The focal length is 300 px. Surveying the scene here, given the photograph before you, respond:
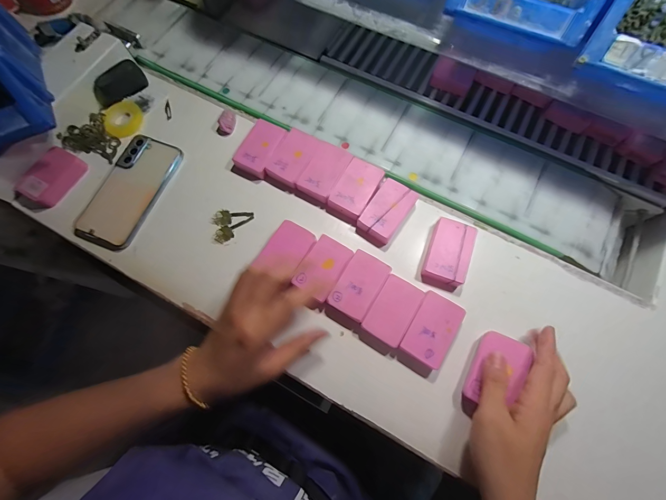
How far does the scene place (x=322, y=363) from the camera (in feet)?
1.045

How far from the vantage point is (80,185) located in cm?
38.4

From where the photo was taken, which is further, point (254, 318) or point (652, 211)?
point (652, 211)

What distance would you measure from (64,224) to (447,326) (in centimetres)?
46.9

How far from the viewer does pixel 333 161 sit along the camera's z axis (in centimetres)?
37.0

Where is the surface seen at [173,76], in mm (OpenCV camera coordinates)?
(-232, -252, 434)

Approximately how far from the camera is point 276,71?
1.415 ft

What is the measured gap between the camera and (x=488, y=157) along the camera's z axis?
38.5 centimetres

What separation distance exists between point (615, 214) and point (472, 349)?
0.833 ft

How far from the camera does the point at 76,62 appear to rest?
0.400 m

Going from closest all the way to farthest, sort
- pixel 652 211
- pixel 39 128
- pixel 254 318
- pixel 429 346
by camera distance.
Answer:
pixel 254 318
pixel 429 346
pixel 39 128
pixel 652 211

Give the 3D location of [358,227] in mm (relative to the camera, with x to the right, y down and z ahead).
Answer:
(31, -28, 360)

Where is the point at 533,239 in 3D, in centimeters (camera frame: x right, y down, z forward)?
(23.7, -1.3, 35.2)

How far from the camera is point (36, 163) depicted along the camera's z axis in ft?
1.254

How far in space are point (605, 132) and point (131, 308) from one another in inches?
71.18

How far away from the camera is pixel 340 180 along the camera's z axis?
1.194 feet

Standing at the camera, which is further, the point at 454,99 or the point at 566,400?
the point at 454,99

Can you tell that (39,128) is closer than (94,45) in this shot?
Yes

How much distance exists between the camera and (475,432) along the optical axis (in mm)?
259

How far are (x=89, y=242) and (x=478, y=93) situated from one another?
55.3 cm

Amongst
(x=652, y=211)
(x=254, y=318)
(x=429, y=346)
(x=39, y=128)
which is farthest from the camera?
(x=652, y=211)

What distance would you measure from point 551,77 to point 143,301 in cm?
176.5

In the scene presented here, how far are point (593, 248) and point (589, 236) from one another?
0.015 metres
